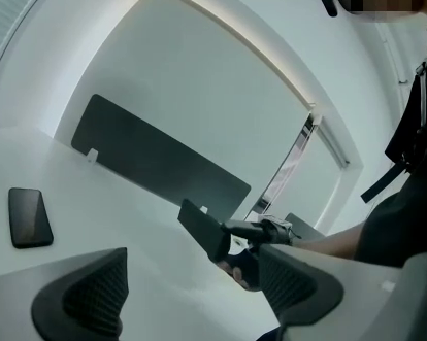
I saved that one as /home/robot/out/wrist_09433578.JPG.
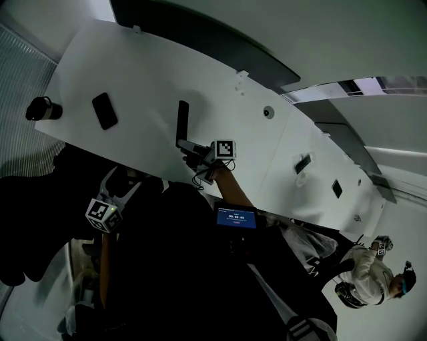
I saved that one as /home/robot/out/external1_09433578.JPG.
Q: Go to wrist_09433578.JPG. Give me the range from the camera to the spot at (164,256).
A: approx. 329 mm
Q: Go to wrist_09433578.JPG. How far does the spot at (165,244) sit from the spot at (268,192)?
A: approx. 862 mm
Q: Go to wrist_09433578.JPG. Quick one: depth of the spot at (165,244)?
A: approx. 375 mm
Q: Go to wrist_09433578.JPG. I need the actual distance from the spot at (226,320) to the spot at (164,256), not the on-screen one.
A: approx. 197 mm
